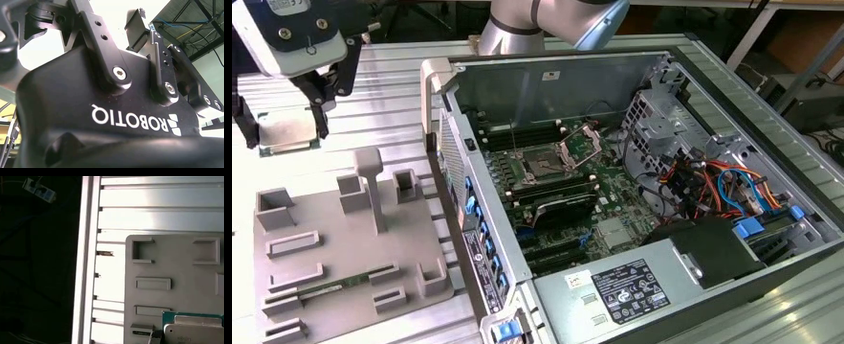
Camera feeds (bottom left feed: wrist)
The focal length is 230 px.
Q1. Which is farther from the spot the photo was taken from, pixel [190, 321] or pixel [74, 239]?
(A) pixel [190, 321]
(B) pixel [74, 239]
A1. (B) pixel [74, 239]

Q2. Depth reading at pixel [37, 301]?
(A) 124 cm
(B) 247 cm
A2. (A) 124 cm

Q3. i need the depth for pixel [26, 186]
(A) 1328 cm
(B) 126 cm
(C) 606 cm
(D) 276 cm
A3. (B) 126 cm

Q4. I wonder if pixel [165, 214] is further away from the camera than pixel [55, 184].
(A) Yes
(B) No
A4. (B) No

Q5. Could you check if pixel [51, 326] is closer to the camera than 50 cm?
(A) Yes
(B) No
A5. (B) No

